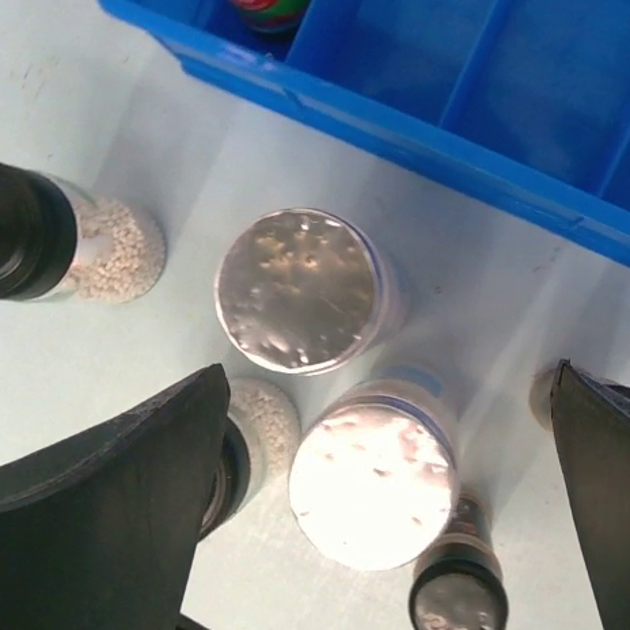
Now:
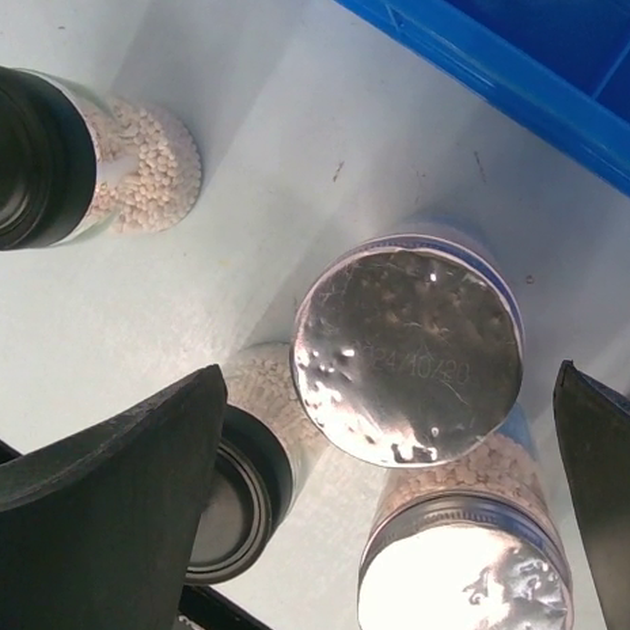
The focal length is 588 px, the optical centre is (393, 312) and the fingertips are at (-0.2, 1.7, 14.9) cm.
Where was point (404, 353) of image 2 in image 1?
[292, 283]
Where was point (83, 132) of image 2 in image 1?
[69, 209]
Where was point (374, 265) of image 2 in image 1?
[264, 226]
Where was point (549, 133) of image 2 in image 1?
[429, 171]
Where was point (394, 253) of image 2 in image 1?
[277, 215]
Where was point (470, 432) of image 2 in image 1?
[348, 333]
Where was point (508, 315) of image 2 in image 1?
[360, 245]
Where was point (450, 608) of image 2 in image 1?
[348, 462]
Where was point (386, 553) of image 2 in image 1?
[306, 442]
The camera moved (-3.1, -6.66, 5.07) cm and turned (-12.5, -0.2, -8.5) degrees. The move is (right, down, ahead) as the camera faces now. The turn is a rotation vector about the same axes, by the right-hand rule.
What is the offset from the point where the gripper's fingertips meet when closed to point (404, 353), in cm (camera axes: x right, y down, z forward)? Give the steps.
In image 1: (292, 283)
Lens distortion: small
Corrected for the turn = (292, 283) rotated by (12.5, 0.2, 8.5) degrees = (306, 136)
Shift in y = 136 - 353 = -217 px
Pixels from centre = 136 - 312 = -176 px
Depth = (focal length * move down - pixels from centre * move ahead) / shift = (588 * (-6.66) - (-176) * 5.07) / (-217) = (-3916.08 - (-892.32)) / (-217) = -3023.76 / (-217) = 13.9 cm
Right of the camera = (x - centre x) * depth / focal length = (404 - 393) * 13.9 / 588 = 0.3 cm
Down from the camera = (y - centre y) * depth / focal length = (353 - 312) * 13.9 / 588 = 1.0 cm
From the fingertips = (right, down, depth) - fingertips = (0.3, 1.0, 13.9) - (-0.2, 1.7, 14.9) = (0.5, -0.7, -1.0) cm
If I closed now, would that point be between the fingertips? maybe
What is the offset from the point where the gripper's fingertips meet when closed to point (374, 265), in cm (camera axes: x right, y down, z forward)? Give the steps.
In image 1: (264, 226)
Lens distortion: small
Corrected for the turn = (264, 226) rotated by (12.5, 0.2, 8.5) degrees = (283, 69)
Shift in y = 69 - 265 = -196 px
Pixels from centre = 69 - 312 = -243 px
Depth = (focal length * move down - pixels from centre * move ahead) / shift = (588 * (-6.66) - (-243) * 5.07) / (-196) = (-3916.08 - (-1232.01)) / (-196) = -2684.07 / (-196) = 13.7 cm
Right of the camera = (x - centre x) * depth / focal length = (374 - 393) * 13.7 / 588 = -0.4 cm
Down from the camera = (y - centre y) * depth / focal length = (265 - 312) * 13.7 / 588 = -1.1 cm
From the fingertips = (right, down, depth) - fingertips = (-0.4, -1.1, 13.7) - (-0.2, 1.7, 14.9) = (-0.2, -2.8, -1.2) cm
If I closed now, would that point be between the fingertips? no
